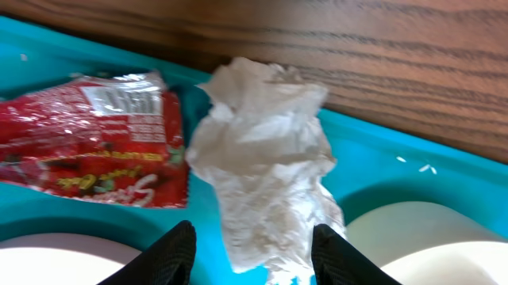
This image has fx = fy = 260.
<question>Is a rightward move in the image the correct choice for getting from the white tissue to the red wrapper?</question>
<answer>no</answer>
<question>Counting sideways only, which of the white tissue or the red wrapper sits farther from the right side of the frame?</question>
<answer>the red wrapper</answer>
